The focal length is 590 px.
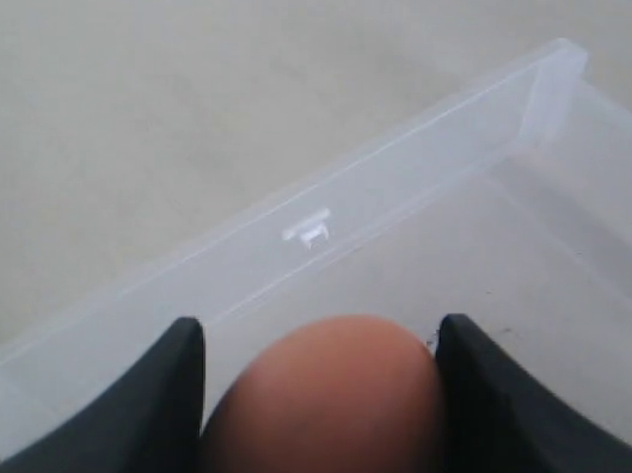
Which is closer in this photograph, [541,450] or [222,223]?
[541,450]

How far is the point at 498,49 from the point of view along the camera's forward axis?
0.444 metres

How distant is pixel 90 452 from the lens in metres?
0.074

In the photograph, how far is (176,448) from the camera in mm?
99

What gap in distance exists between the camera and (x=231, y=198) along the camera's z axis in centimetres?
38.3

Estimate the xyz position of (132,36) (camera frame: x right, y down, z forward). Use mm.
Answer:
(-161, -176, 514)

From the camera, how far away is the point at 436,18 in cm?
47.7

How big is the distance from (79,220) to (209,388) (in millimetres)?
157

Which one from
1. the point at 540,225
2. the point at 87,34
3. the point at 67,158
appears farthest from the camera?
the point at 87,34

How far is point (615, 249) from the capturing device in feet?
1.073

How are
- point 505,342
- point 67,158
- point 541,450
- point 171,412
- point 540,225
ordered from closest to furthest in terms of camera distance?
point 541,450
point 171,412
point 505,342
point 540,225
point 67,158

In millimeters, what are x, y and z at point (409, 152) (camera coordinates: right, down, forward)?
(51, -46, 319)

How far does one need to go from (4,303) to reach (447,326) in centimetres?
31.9

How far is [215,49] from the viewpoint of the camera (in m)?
0.486

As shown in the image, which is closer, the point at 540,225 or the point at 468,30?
the point at 540,225

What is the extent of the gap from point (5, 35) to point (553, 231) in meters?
0.499

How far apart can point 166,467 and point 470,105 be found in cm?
26.8

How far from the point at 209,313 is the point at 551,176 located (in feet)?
0.724

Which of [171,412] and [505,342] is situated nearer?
[171,412]

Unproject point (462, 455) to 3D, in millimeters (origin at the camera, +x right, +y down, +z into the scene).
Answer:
(25, 37, 102)

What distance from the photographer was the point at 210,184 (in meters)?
0.393

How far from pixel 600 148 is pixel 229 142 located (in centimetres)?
23.8

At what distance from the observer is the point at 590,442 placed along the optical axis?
76mm
